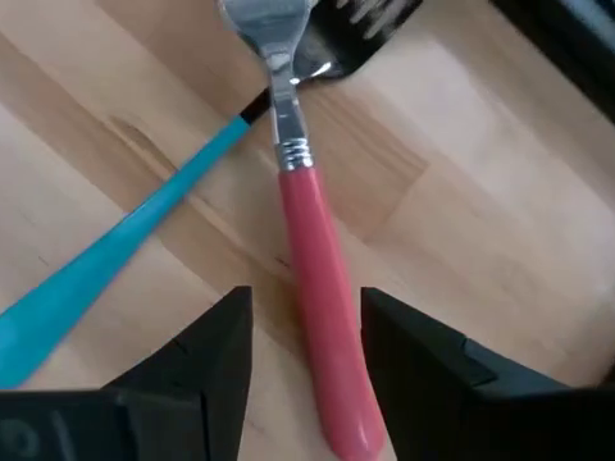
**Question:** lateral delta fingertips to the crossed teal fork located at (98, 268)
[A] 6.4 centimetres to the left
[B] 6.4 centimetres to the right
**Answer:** A

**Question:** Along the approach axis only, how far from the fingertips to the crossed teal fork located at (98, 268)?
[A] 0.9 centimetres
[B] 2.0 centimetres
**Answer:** B

